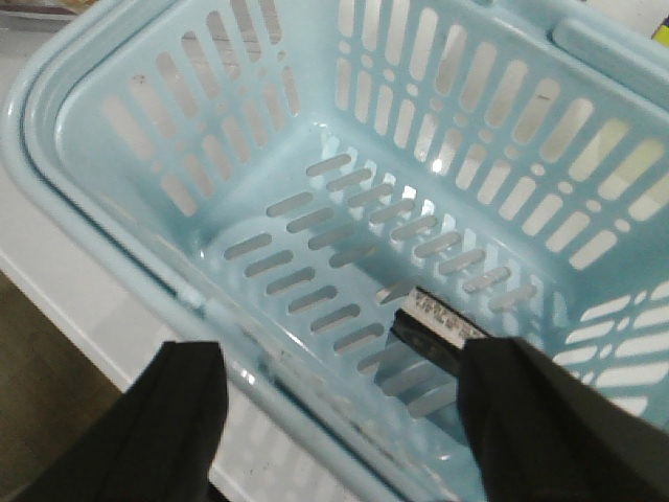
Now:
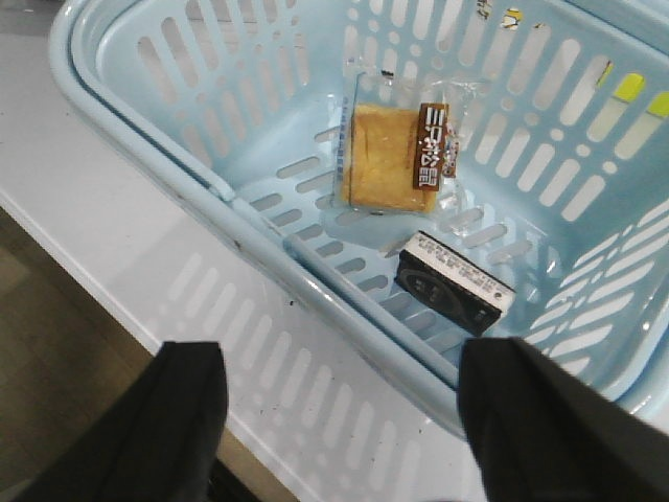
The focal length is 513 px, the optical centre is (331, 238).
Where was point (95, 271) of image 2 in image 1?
[78, 319]
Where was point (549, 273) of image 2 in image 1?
[554, 321]
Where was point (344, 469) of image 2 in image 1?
out of view
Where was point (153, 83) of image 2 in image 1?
[125, 142]
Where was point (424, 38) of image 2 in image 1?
[422, 79]
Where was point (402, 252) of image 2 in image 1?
[399, 311]
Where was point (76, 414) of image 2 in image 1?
[79, 410]
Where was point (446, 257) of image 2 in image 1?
[445, 317]
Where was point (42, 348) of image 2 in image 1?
[43, 344]
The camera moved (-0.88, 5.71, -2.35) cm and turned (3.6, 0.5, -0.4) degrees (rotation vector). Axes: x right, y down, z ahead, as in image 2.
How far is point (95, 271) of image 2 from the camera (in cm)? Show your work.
Same point in image 1: (78, 319)
Lens distortion: small
Without the rotation = (78, 319) rotated by (-3.6, -0.5, 0.4) degrees = (69, 351)
Shift in y = 351 - 271 = 80 px
Pixels from centre = 351 - 238 = 113 px
Depth = (focal length × move down - pixels from centre × move ahead) / shift = (513 × 5.71 - 113 × (-2.35)) / 80 = (2929.23 - (-265.55)) / 80 = 3194.78 / 80 = 39.9 cm
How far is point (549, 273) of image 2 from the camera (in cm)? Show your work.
Same point in image 1: (554, 321)
Lens distortion: small
Without the rotation = (554, 321) rotated by (-3.6, -0.5, 0.4) degrees = (551, 356)
Shift in y = 356 - 273 = 83 px
Pixels from centre = 356 - 238 = 118 px
Depth = (focal length × move down - pixels from centre × move ahead) / shift = (513 × 5.71 - 118 × (-2.35)) / 83 = (2929.23 - (-277.3)) / 83 = 3206.53 / 83 = 38.6 cm
